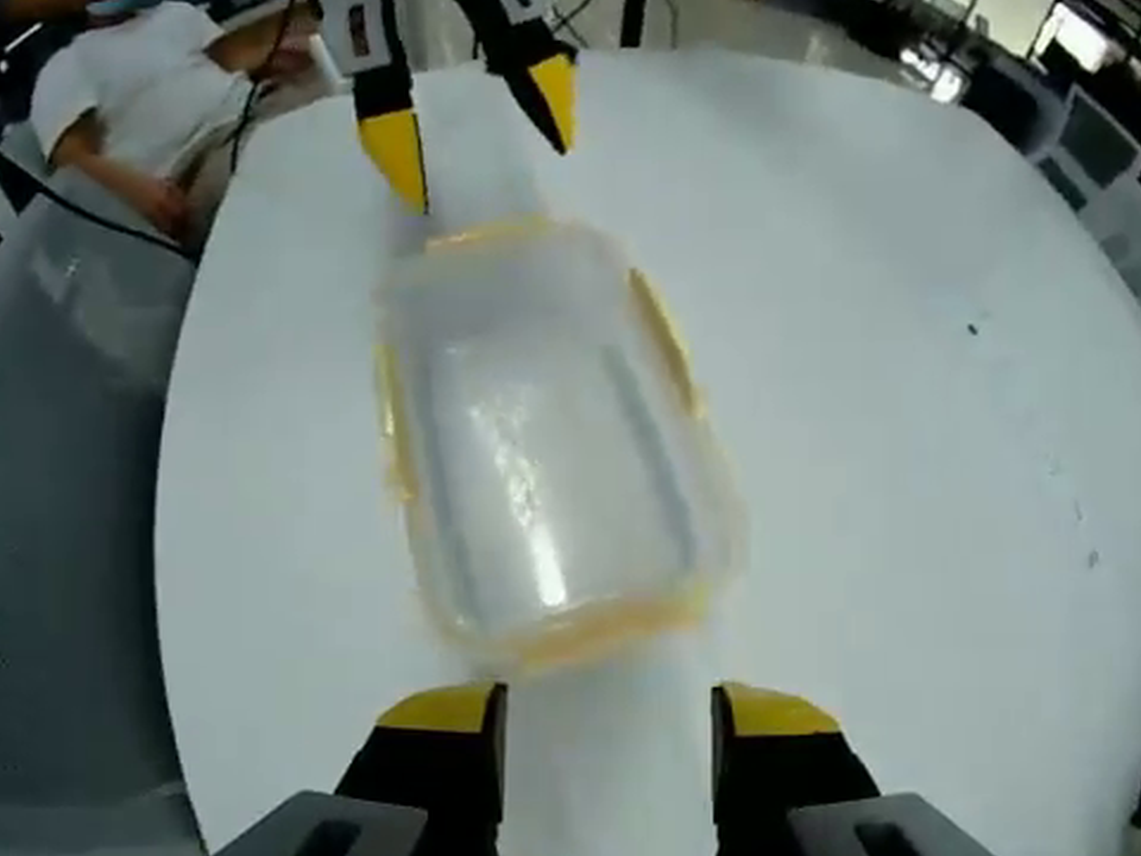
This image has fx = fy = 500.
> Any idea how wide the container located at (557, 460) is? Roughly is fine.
16cm
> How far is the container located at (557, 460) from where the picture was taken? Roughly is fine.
24cm
